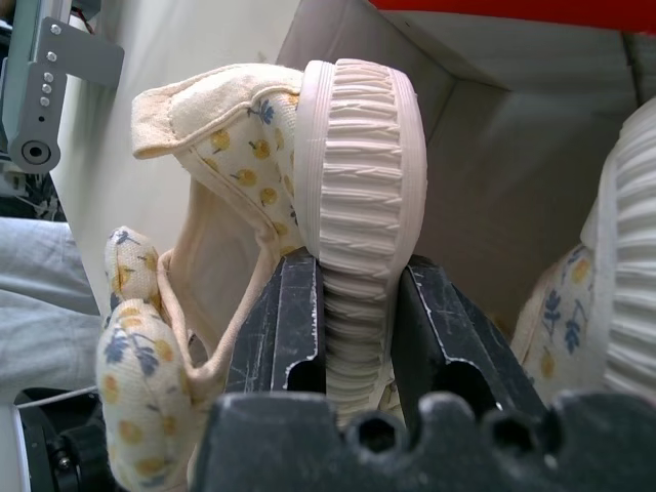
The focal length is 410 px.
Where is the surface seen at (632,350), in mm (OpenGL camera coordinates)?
(48, -17, -62)

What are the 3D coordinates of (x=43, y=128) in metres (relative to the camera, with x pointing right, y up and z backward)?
(-0.275, 0.112, -0.390)

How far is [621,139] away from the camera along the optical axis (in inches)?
3.08

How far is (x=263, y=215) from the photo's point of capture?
11.1cm

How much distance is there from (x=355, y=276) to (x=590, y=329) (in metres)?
0.04

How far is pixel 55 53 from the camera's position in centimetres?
37.8

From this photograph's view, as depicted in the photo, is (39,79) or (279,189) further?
(39,79)

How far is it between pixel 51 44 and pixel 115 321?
0.40m

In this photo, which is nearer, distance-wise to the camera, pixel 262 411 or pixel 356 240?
pixel 262 411

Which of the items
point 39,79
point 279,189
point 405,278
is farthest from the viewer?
point 39,79

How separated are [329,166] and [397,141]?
0.01 metres

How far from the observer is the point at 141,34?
0.36 metres

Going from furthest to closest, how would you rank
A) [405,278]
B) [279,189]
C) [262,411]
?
[279,189] > [405,278] > [262,411]

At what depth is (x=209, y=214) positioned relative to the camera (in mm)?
128

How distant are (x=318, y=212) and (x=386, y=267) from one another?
0.66 inches

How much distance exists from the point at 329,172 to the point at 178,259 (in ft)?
0.25

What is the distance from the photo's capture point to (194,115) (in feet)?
0.34

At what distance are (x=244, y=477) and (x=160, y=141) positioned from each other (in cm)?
8.9

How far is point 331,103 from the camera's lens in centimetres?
8.1

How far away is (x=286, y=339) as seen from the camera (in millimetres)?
62

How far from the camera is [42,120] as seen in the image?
15.40 inches

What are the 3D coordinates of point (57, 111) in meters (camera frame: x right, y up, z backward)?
(-0.263, 0.130, -0.393)

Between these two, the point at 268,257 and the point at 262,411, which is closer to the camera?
the point at 262,411
